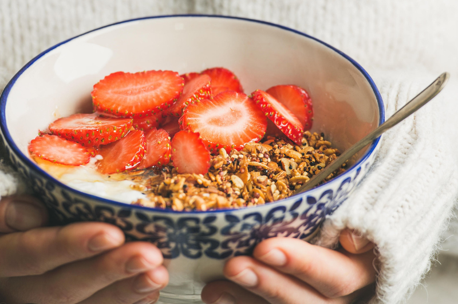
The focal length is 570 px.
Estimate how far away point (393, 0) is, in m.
0.34
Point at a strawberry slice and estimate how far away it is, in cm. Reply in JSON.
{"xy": [137, 92], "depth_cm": 27.3}
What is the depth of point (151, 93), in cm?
27.3
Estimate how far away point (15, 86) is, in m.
0.24
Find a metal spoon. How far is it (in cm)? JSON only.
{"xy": [380, 130], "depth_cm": 22.1}
